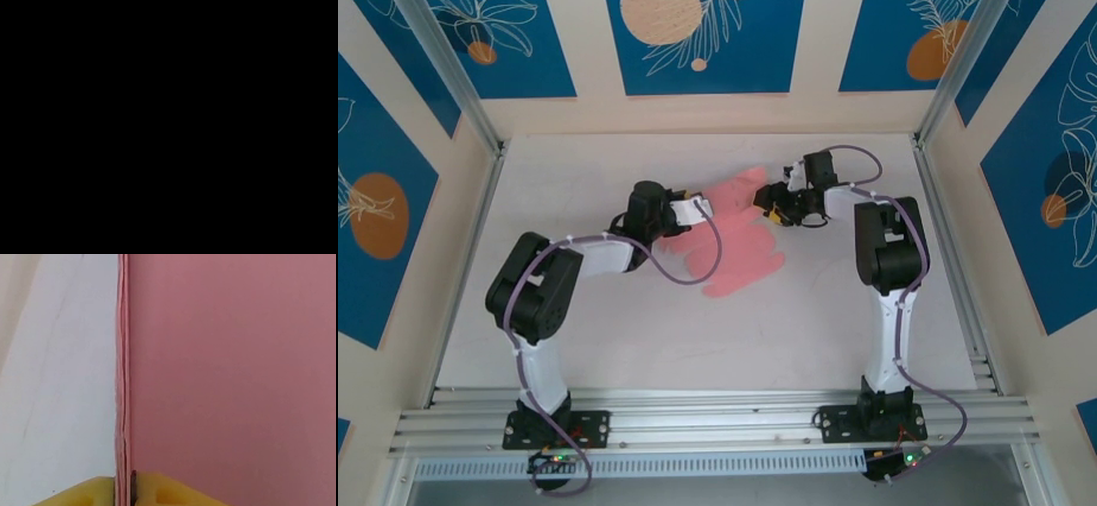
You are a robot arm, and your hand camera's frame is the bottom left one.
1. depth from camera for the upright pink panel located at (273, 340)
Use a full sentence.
The upright pink panel located at (273, 340) appears at a camera distance of 6.2in.
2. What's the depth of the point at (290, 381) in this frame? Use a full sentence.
From where the picture was taken, the point at (290, 381) is about 6.1in away.
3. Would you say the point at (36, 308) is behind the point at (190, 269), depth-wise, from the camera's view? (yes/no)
yes
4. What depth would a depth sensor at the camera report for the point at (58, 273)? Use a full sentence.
The point at (58, 273) sits 13.7in from the camera.
